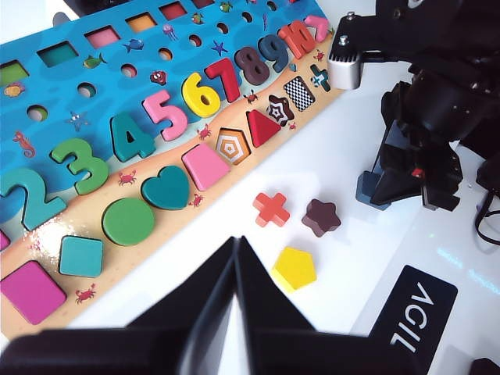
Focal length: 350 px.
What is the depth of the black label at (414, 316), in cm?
35.0
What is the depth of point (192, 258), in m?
0.298
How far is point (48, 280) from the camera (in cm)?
25.3
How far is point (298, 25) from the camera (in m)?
0.434
